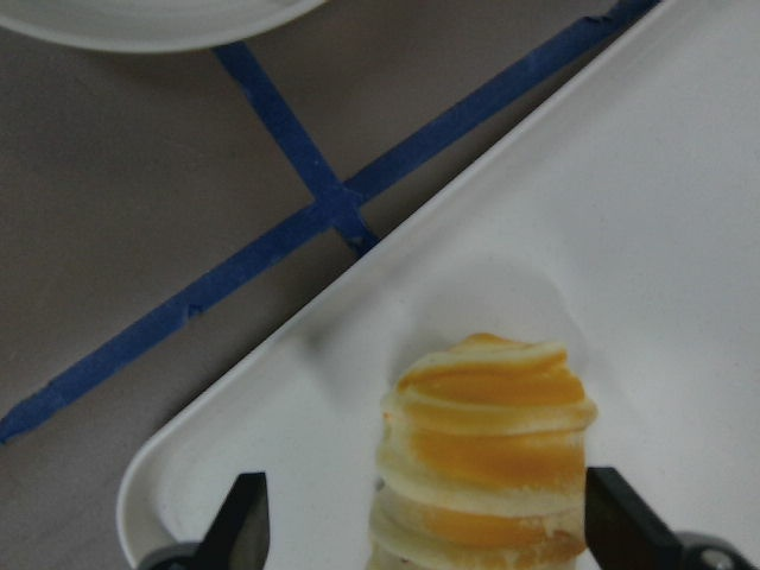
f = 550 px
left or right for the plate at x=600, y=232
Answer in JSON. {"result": "right"}
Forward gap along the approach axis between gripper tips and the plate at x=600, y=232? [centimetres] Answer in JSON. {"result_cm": 3.5}
